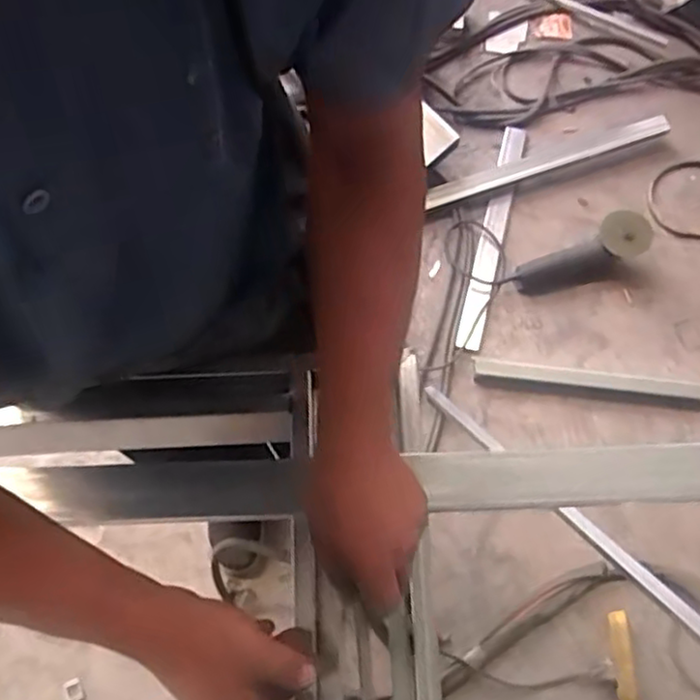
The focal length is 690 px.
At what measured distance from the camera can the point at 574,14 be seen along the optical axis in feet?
6.620

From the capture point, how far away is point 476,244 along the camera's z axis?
65.12 inches

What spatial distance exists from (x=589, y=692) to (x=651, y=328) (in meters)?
0.827

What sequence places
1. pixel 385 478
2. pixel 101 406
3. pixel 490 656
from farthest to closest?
pixel 490 656 → pixel 101 406 → pixel 385 478

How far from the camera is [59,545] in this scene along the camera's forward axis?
442 millimetres

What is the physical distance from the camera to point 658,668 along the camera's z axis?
1261mm

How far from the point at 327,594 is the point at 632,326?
123.7cm

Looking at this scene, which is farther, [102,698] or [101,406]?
[102,698]

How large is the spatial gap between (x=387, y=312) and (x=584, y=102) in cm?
165.2

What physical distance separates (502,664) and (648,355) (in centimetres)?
75.0

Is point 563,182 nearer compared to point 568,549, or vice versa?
point 568,549

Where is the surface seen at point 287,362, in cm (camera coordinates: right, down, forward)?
(-5.6, 1.4, 66.0)

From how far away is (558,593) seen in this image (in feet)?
4.160

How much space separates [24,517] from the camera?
1.449 ft

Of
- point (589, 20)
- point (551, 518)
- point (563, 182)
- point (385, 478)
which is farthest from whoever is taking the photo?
point (589, 20)

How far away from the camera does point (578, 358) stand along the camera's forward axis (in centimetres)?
152.6

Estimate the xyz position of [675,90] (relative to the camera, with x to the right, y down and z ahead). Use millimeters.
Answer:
(902, -707, 1878)

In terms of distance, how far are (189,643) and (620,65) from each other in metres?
1.957

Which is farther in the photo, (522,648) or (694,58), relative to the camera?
(694,58)

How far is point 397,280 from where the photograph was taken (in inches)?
18.70

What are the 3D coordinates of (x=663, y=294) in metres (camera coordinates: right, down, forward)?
(0.765, -0.129, 1.622)

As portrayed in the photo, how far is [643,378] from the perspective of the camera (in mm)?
1480

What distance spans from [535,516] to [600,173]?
36.90 inches
